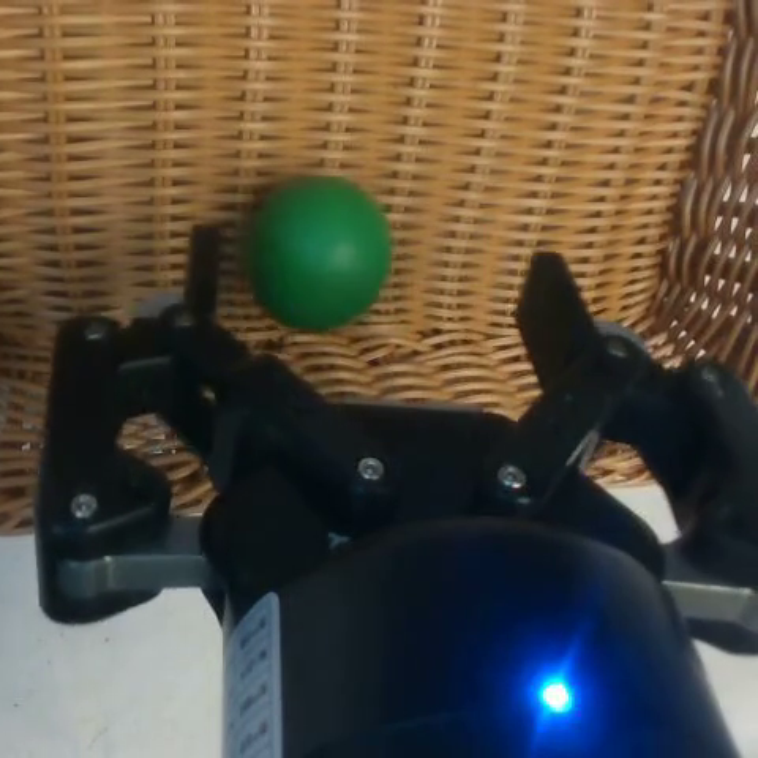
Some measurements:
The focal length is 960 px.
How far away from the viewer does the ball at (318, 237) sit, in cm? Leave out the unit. 27.1
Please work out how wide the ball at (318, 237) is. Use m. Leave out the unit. 0.043
